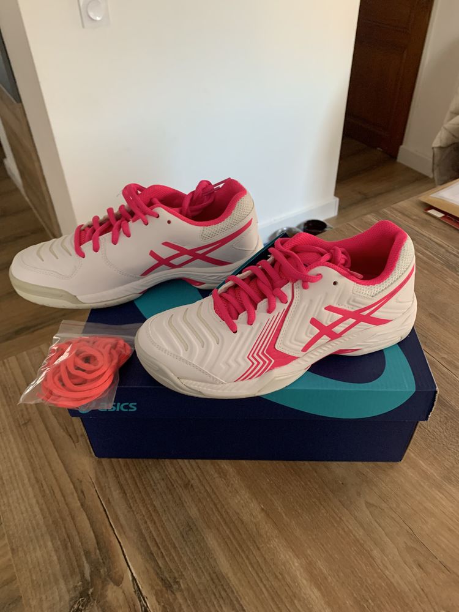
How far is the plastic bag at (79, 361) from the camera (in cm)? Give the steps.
Edge pixels: (19, 402), (139, 323)
Physical size parallel to the image plane ≈ 13.1 cm
Size in the image = sqrt((139 - 19)^2 + (402 - 323)^2) = 144 px
Focal length ≈ 460 px
Depth = focal length * physical size / size in the image = 460 * 13.1 / 144 = 41.8 cm
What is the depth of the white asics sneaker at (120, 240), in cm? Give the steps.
Edge pixels: (11, 265), (258, 222)
Physical size parallel to the image plane ≈ 26.8 cm
Size in the image = sqrt((258 - 11)^2 + (265 - 222)^2) = 251 px
Depth = focal length * physical size / size in the image = 460 * 26.8 / 251 = 49.1 cm
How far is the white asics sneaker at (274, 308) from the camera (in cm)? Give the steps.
Edge pixels: (140, 363), (414, 255)
Physical size parallel to the image plane ≈ 25.8 cm
Size in the image = sqrt((414 - 140)^2 + (363 - 255)^2) = 295 px
Depth = focal length * physical size / size in the image = 460 * 25.8 / 295 = 40.2 cm
